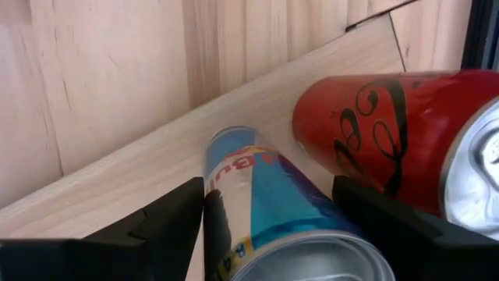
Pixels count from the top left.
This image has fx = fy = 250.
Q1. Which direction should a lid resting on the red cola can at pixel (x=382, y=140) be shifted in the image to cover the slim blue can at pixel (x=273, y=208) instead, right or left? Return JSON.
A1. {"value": "left"}

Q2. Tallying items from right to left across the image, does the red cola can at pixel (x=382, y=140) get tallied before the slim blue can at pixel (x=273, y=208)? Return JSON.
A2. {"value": "yes"}

